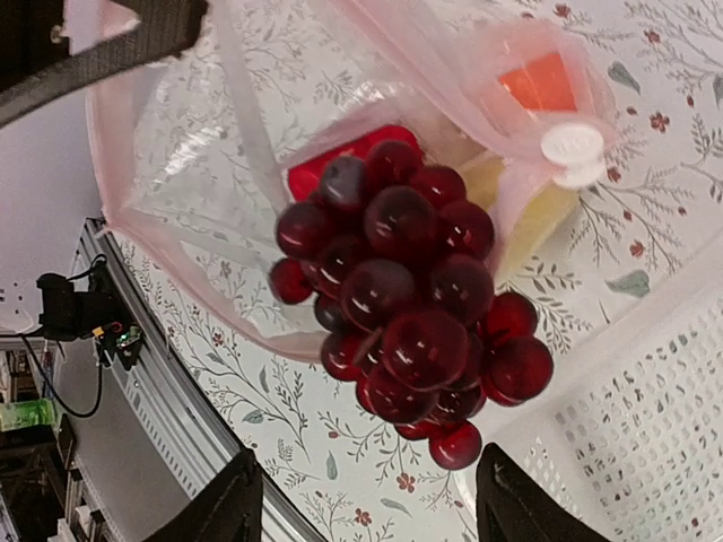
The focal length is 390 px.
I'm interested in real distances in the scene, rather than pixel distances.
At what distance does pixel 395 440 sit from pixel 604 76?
0.34 meters

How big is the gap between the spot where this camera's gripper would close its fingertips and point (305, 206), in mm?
81

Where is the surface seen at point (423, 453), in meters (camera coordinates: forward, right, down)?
(0.284, 0.048, 0.148)

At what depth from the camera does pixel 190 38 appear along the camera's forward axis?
0.08 m

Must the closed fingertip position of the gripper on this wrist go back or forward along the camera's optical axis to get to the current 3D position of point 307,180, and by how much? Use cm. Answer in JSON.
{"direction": "forward", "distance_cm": 10.9}

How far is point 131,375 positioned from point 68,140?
0.40m

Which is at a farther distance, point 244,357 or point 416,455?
point 244,357

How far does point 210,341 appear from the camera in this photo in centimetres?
40.1

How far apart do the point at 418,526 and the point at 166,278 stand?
1.322 ft

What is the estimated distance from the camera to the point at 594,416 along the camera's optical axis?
224mm

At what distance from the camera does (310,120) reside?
0.36 m

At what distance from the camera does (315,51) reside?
0.36 meters

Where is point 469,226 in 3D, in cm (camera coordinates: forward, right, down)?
(10.5, 3.0, -1.2)

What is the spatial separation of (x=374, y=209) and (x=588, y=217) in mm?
210

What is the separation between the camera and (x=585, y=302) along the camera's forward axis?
0.778ft

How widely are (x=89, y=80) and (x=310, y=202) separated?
7.9 cm

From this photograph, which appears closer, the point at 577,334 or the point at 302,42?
the point at 577,334

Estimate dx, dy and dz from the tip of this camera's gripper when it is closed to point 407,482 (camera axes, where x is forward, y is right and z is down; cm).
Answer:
(19.3, 3.5, 12.6)

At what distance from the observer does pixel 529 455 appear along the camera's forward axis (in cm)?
24.4

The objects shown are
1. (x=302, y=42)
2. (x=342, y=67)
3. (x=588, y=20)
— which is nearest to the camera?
(x=588, y=20)

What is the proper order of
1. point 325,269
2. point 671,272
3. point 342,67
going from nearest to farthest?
point 325,269 < point 671,272 < point 342,67

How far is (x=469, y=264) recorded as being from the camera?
0.320 ft

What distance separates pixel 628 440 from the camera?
0.687ft

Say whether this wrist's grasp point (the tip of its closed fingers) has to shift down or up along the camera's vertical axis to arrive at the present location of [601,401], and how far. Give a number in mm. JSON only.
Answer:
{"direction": "down", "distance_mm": 41}

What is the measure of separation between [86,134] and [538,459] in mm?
746

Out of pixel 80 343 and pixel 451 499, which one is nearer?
pixel 451 499

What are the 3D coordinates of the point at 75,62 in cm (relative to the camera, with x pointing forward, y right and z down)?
(7.1, -7.5, -5.4)
